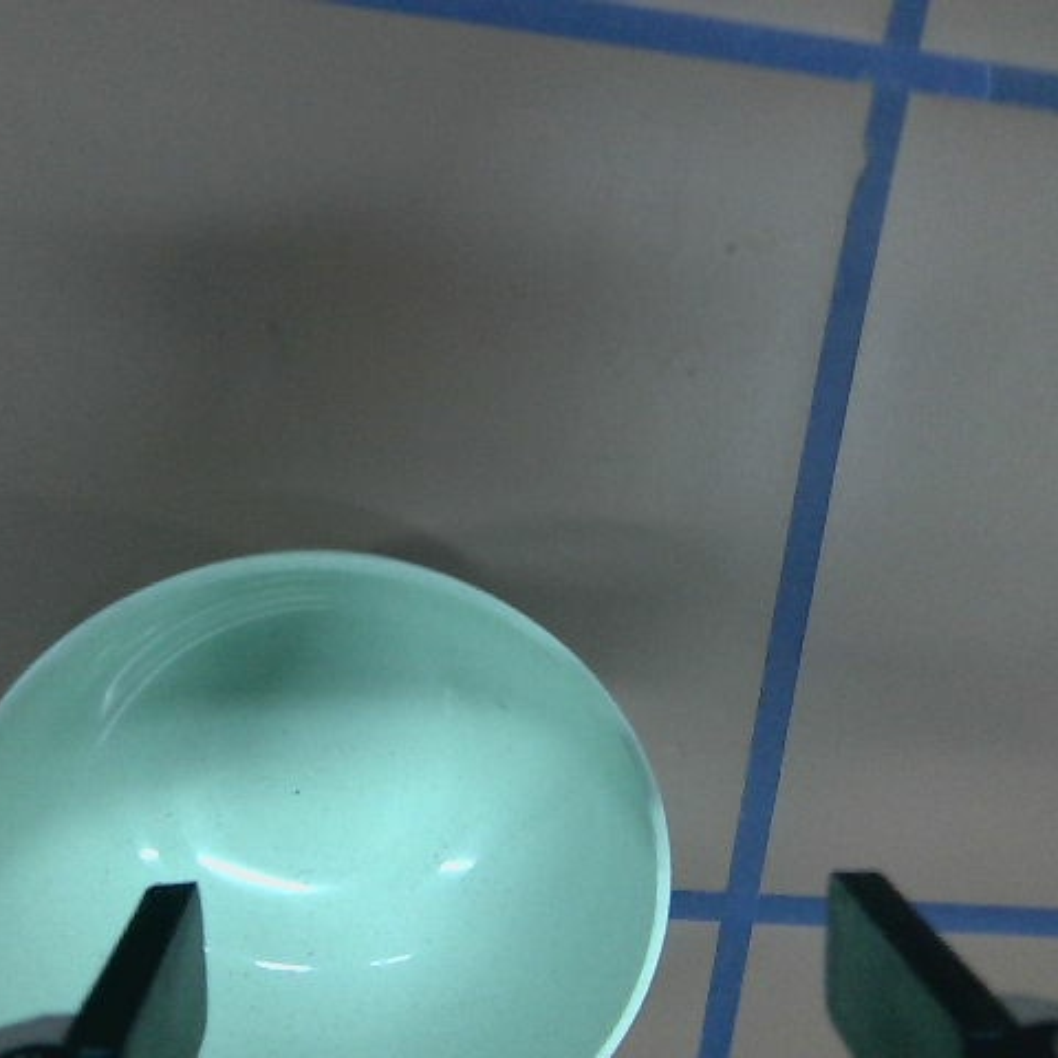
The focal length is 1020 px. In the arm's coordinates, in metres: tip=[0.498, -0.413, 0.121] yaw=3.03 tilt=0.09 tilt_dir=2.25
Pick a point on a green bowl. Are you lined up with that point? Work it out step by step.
Green bowl: pixel (406, 803)
Where the gripper would land: (456, 695)
Gap right in the image ≈ -0.013 m
Gap up in the image ≈ -0.029 m
Image right, in the arm's axes = (cos(yaw), sin(yaw)) = (cos(3.03), sin(3.03)) = (-0.994, 0.111)
Image up, in the arm's axes = (-sin(yaw), cos(yaw)) = (-0.111, -0.994)
Move = gap right * image right + gap up * image up = -0.013 * (-0.994, 0.111) + (-0.029) * (-0.111, -0.994) = (0.016, 0.027) m
New position = tip + move = (0.498, -0.413) + (0.016, 0.027) = (0.514, -0.386) m
Length of the move = sqrt(0.016^2 + 0.027^2) = 0.031 m
Lined up (within 0.02 m)? 0.031 >= 0.02, so no
